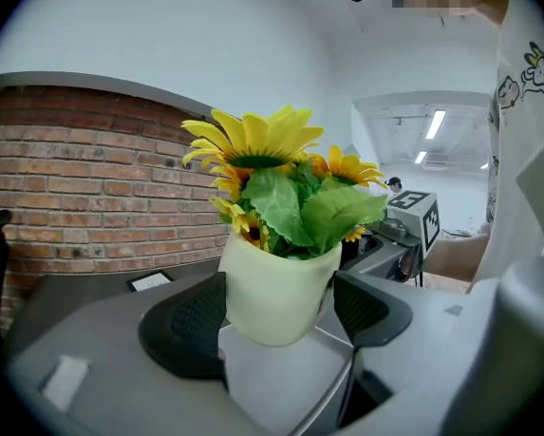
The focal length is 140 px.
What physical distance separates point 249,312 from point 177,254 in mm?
642

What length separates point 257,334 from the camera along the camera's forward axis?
0.270 ft

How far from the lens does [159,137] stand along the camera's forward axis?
42.9 centimetres

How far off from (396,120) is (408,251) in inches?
142.08

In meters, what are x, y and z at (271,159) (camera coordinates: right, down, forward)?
(-0.001, -0.033, 0.075)

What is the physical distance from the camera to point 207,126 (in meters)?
0.07

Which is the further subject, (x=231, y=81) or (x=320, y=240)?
(x=231, y=81)

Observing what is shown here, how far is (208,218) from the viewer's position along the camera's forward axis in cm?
65.4

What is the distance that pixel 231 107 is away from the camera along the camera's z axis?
48.4 centimetres

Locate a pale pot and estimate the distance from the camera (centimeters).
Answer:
(272, 289), 7.4 centimeters

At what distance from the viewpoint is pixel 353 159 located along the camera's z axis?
0.340 feet

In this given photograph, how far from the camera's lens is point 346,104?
979 millimetres

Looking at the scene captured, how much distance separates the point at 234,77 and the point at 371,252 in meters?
0.77

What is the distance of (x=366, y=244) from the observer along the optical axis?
0.17 m

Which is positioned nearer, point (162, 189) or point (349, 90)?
point (162, 189)

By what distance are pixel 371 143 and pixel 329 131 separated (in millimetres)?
2951

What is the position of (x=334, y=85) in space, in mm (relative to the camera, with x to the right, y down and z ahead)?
(639, -1368, 1047)
